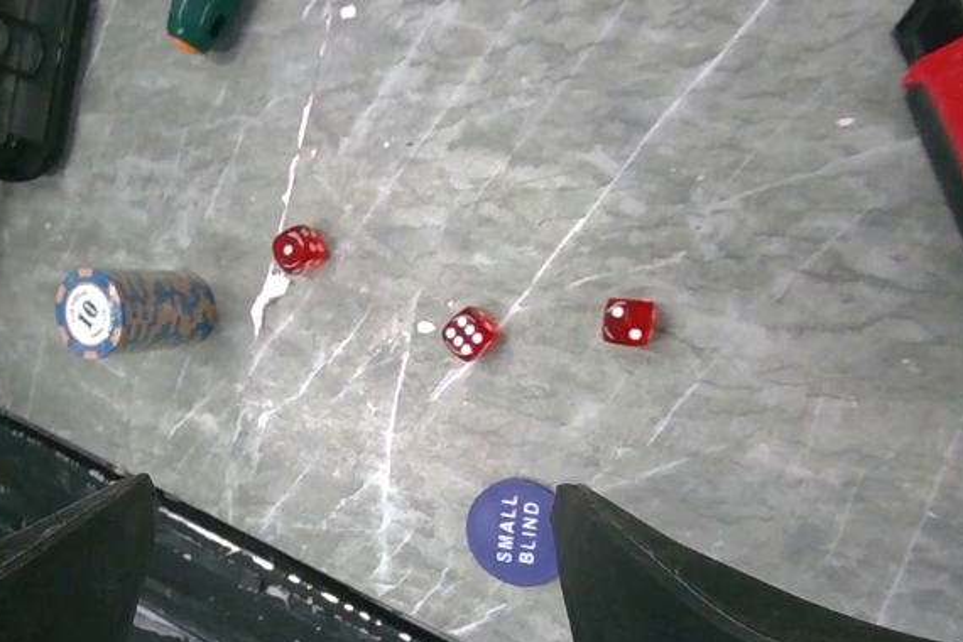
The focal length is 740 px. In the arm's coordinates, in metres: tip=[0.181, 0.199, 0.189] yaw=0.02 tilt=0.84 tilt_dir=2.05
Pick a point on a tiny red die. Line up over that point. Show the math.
Tiny red die: pixel (631, 313)
Spot straight below the gripper: (553, 392)
Offset right in the picture ≈ 0.032 m
Offset up in the picture ≈ 0.034 m
Picture right, in the arm's axes = (cos(yaw), sin(yaw)) = (cos(0.02), sin(0.02)) = (1.000, 0.020)
Picture up, in the arm's axes = (-sin(yaw), cos(yaw)) = (-0.020, 1.000)
Move = offset right × picture right + offset up × picture up = 0.032 × (1.000, 0.020) + 0.034 × (-0.020, 1.000) = (0.031, 0.035) m
Goal = tip + move = (0.181, 0.199) + (0.031, 0.035) = (0.212, 0.234) m
Distance to move = √(0.031² + 0.035²) = 0.047 m
Lined up already (within 0.02 m)? 0.047 ≥ 0.02, so no
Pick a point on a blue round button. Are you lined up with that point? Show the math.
Blue round button: pixel (505, 524)
Spot straight below the gripper: (553, 392)
Offset right in the picture ≈ -0.018 m
Offset up in the picture ≈ -0.059 m
Picture right, in the arm's axes = (cos(yaw), sin(yaw)) = (cos(0.02), sin(0.02)) = (1.000, 0.020)
Picture up, in the arm's axes = (-sin(yaw), cos(yaw)) = (-0.020, 1.000)
Move = offset right × picture right + offset up × picture up = -0.018 × (1.000, 0.020) + (-0.059) × (-0.020, 1.000) = (-0.017, -0.059) m
Goal = tip + move = (0.181, 0.199) + (-0.017, -0.059) = (0.164, 0.140) m
Distance to move = √((-0.017)² + (-0.059)²) = 0.061 m
Lined up (within 0.02 m)? 0.061 ≥ 0.02, so no
